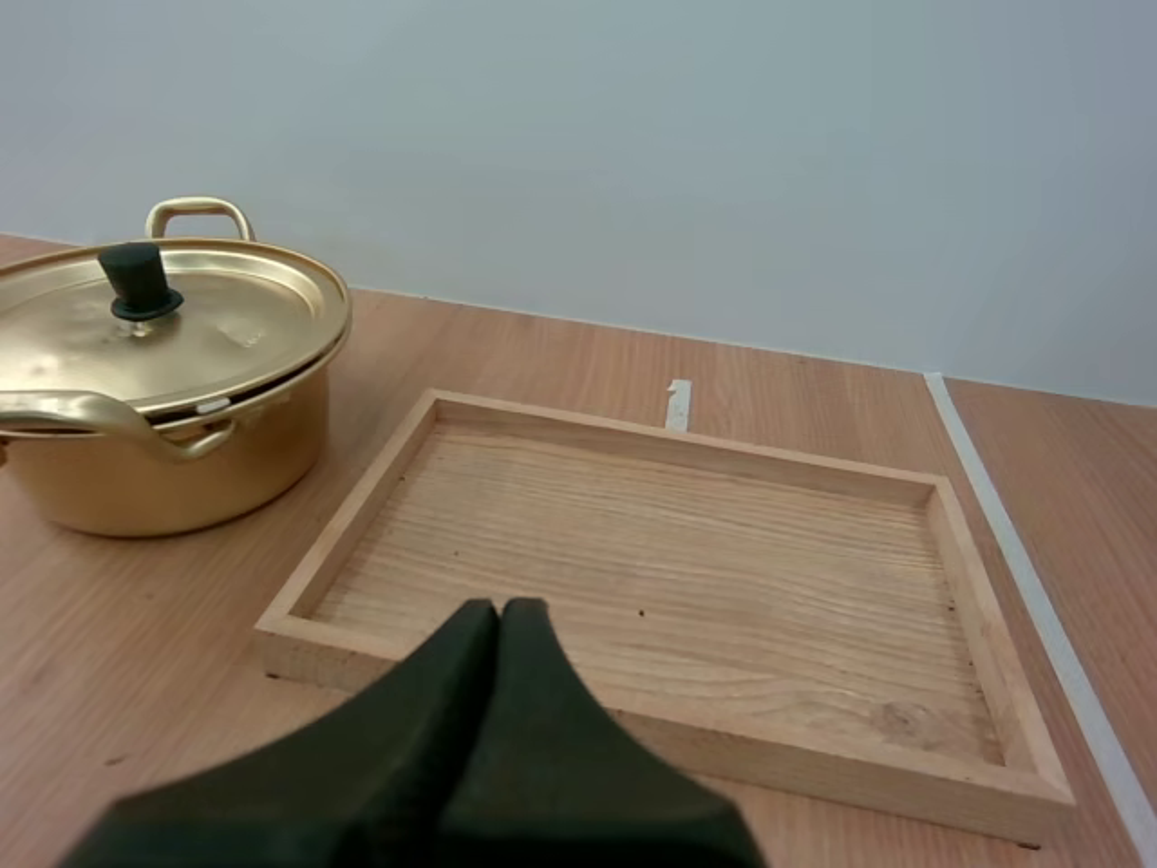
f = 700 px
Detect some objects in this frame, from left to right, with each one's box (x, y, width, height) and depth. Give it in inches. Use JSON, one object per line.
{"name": "gold pot with lid", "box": [0, 197, 351, 340], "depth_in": 10.4}
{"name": "wooden tray", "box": [257, 392, 815, 451], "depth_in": 10.8}

